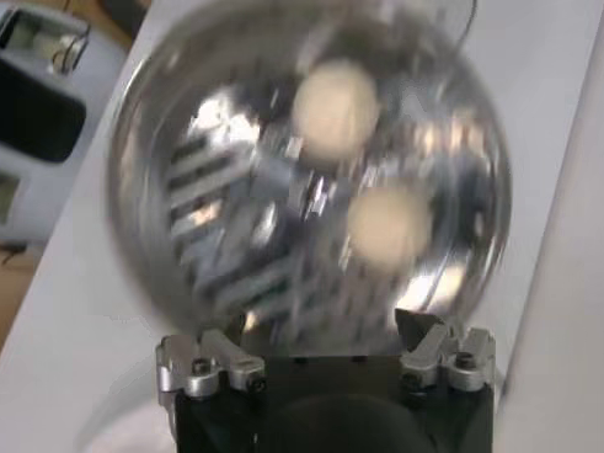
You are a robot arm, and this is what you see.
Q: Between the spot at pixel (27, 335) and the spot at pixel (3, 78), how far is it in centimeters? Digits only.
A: 63.3
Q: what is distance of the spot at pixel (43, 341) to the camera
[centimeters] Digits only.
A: 45.8
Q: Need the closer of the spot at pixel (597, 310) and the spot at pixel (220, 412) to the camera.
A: spot at pixel (220, 412)
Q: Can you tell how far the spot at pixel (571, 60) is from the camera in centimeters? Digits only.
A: 57.7
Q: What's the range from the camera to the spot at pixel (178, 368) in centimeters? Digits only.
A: 15.1
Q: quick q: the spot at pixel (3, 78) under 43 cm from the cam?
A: Nope
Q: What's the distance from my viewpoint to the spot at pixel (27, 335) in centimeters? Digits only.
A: 45.7
